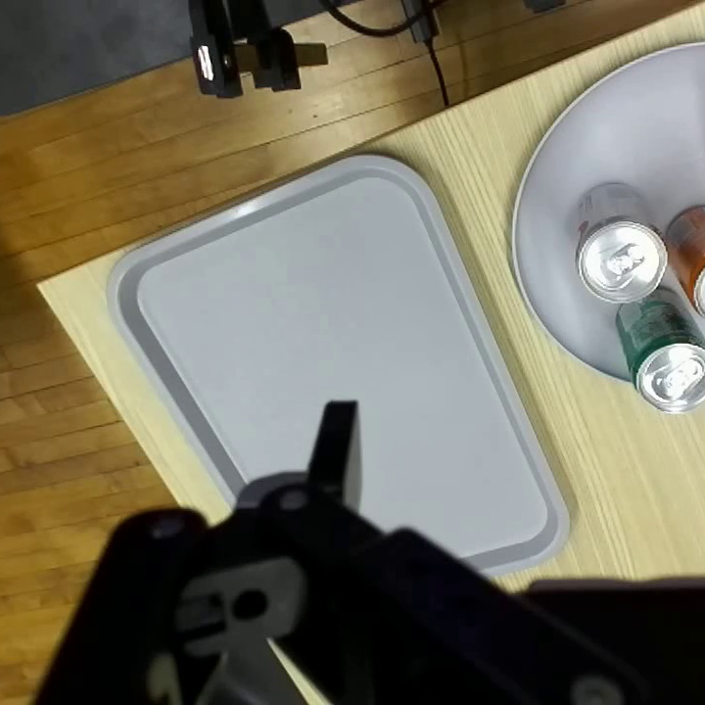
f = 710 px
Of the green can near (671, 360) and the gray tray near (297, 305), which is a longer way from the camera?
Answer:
the gray tray
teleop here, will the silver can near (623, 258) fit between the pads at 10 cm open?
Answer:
yes
